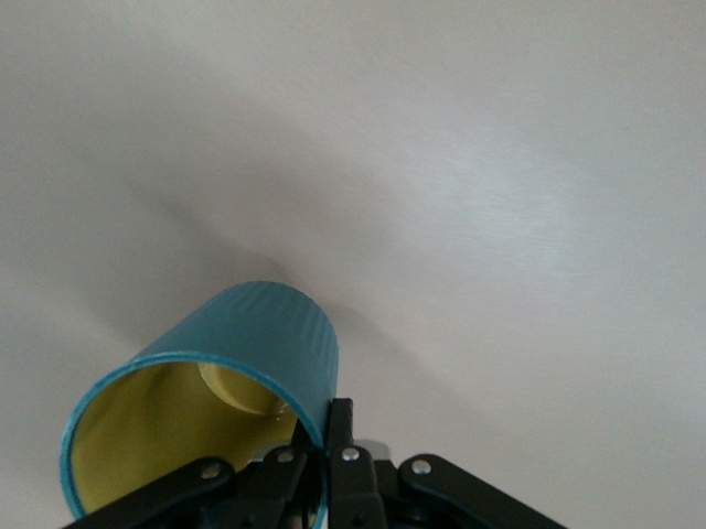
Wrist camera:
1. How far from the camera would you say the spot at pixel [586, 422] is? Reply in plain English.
Somewhere near 11 inches.
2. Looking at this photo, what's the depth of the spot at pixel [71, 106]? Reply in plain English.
It's roughly 9 inches from the lens.
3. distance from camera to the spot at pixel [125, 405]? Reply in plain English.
It's about 6 inches away.
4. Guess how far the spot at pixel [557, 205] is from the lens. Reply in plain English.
Its depth is about 10 inches.
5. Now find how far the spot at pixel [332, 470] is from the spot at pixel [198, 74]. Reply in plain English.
They're about 9 inches apart.
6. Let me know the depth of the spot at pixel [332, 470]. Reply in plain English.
4 inches, roughly.
